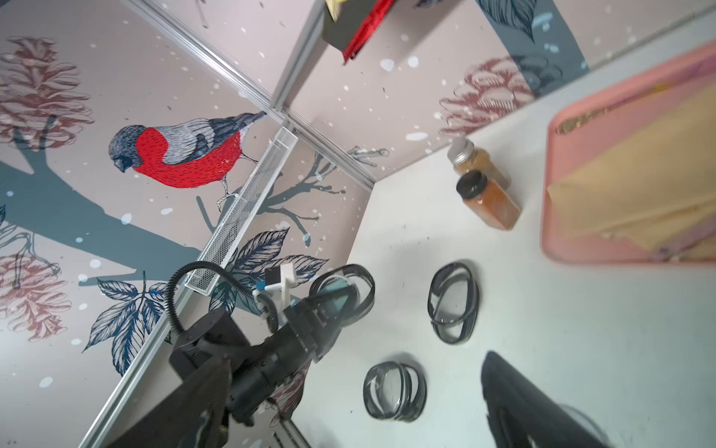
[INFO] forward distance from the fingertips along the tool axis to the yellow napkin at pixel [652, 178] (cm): 21
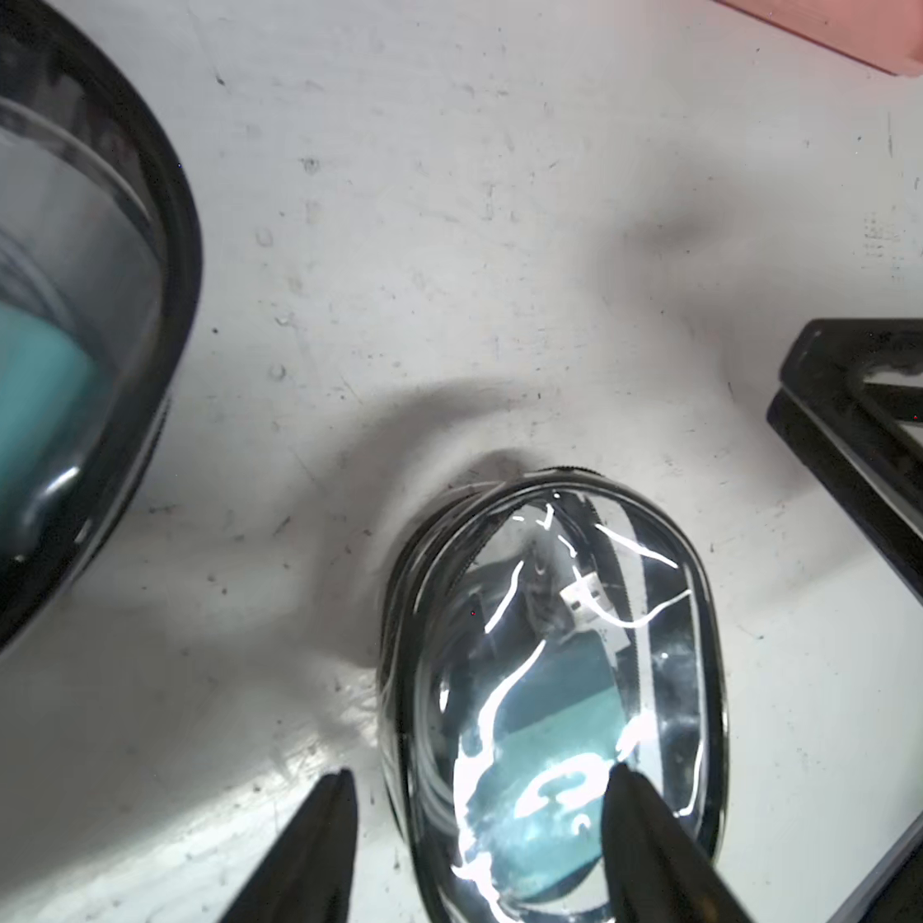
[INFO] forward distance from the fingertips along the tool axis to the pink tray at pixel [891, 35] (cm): 29
